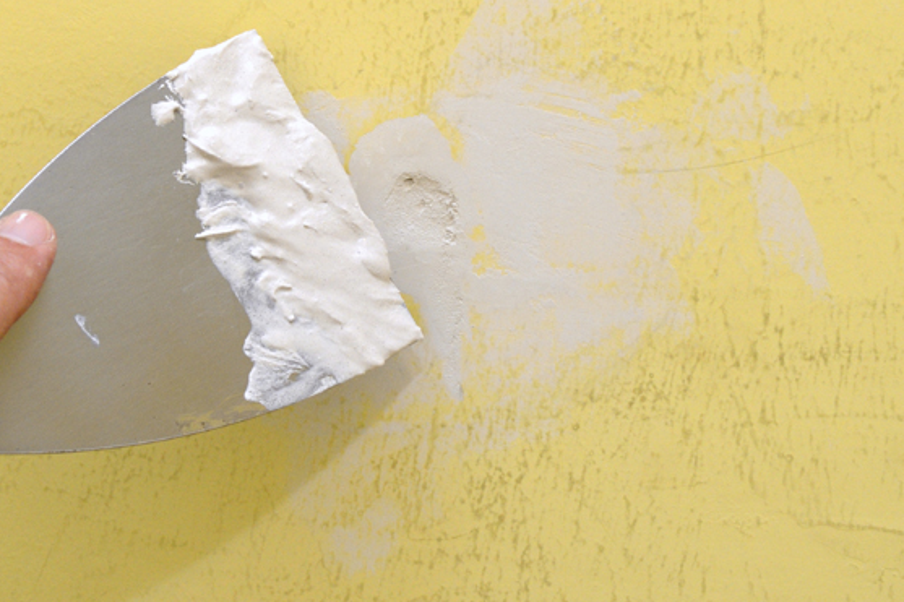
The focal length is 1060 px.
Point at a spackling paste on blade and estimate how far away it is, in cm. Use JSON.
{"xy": [284, 226], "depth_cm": 28.2}
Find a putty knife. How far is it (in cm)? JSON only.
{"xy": [101, 315], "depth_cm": 27.8}
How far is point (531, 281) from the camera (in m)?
0.303
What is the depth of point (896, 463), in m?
0.303
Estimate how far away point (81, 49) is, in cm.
31.1
